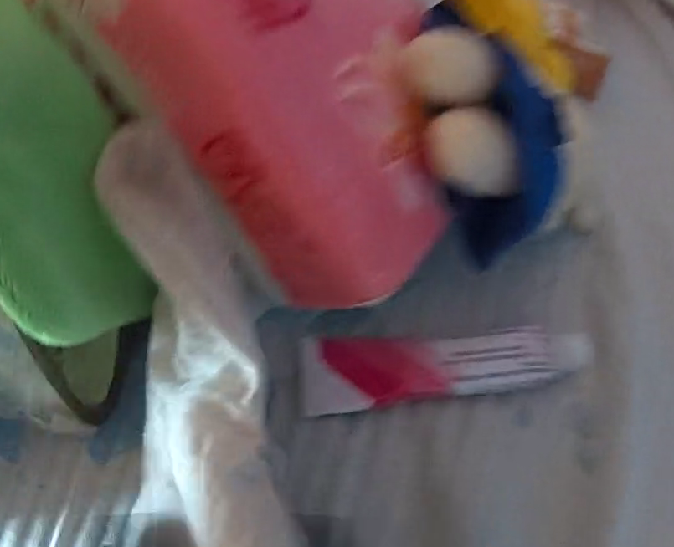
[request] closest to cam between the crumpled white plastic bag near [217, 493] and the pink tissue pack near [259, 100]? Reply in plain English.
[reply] The crumpled white plastic bag, by the look of it.
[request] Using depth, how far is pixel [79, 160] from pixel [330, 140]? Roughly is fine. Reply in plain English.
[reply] 6 centimeters
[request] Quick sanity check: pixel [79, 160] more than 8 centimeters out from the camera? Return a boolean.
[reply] True
